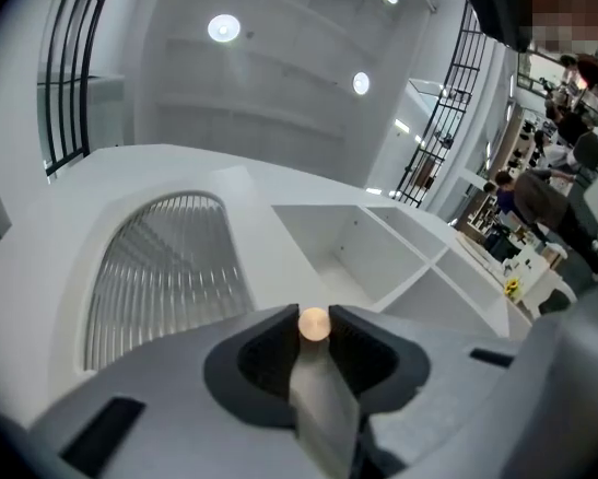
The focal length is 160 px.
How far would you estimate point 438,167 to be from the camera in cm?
324.0

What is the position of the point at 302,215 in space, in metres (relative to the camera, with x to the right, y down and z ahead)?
(0.009, -0.068, 0.471)

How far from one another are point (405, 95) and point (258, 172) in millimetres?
6576

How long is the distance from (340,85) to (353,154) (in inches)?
93.84

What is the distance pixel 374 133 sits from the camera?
4.82 meters

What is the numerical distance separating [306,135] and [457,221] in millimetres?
7998

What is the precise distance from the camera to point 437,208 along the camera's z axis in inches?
127.77

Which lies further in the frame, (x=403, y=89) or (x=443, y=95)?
(x=403, y=89)

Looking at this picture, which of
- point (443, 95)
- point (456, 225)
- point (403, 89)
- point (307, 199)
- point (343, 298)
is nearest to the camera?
point (343, 298)

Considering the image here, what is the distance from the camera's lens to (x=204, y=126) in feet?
10.63

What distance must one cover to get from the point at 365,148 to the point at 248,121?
4085 mm

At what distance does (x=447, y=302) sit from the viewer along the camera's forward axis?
331 millimetres

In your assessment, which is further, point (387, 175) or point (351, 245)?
point (387, 175)

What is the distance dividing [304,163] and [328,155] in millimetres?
930

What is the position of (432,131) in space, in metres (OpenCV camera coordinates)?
(3.879, -3.137, 3.334)

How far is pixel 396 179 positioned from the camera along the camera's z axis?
6.46 metres

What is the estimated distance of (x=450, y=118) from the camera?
2.71 m

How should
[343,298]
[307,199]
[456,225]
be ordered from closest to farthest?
[343,298]
[307,199]
[456,225]

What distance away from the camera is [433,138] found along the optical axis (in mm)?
3331

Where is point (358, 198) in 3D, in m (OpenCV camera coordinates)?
(0.551, -0.383, 1.447)

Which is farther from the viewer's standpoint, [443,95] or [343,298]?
[443,95]

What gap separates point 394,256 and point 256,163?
149.3 cm

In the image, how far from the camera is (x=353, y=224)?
59.0 centimetres
